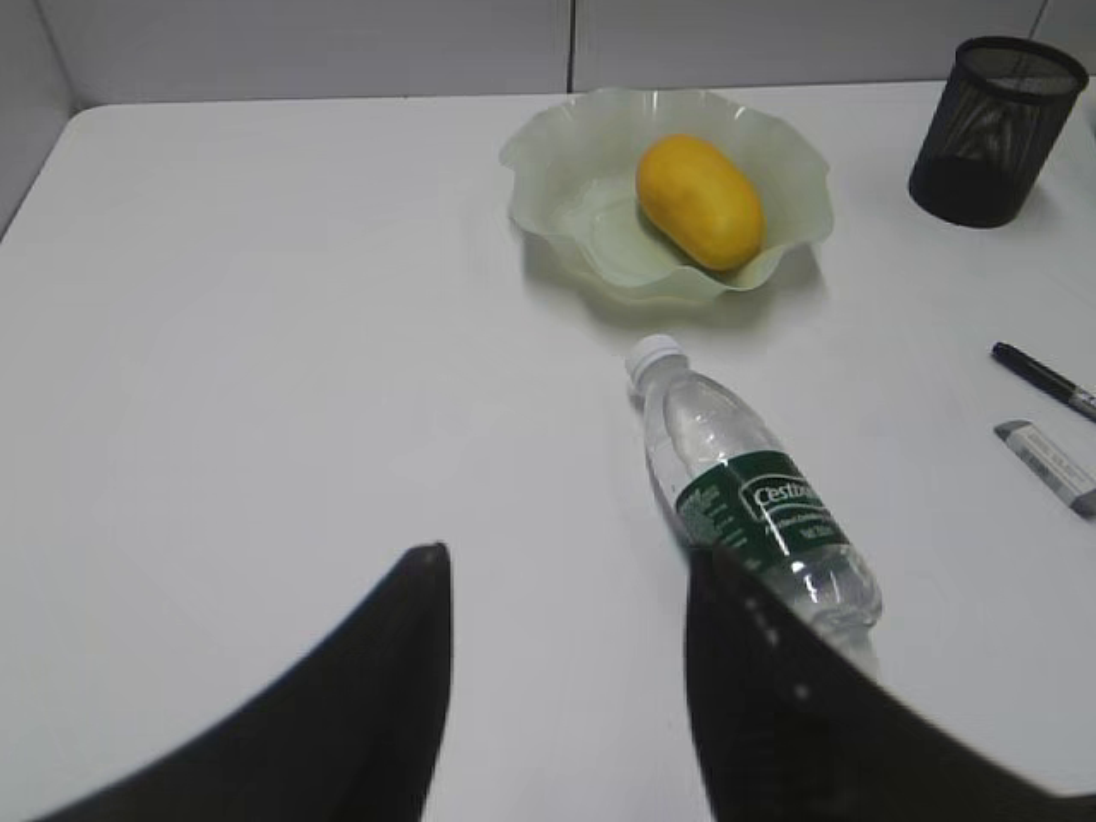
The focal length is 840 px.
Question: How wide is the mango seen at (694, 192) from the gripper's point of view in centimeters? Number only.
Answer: 6.0

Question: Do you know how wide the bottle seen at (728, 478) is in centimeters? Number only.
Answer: 5.8

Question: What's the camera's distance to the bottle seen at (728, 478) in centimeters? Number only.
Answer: 37.7

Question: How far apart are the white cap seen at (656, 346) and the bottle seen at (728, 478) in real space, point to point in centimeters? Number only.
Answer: 9.8

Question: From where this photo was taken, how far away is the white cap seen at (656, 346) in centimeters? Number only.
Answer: 44.9

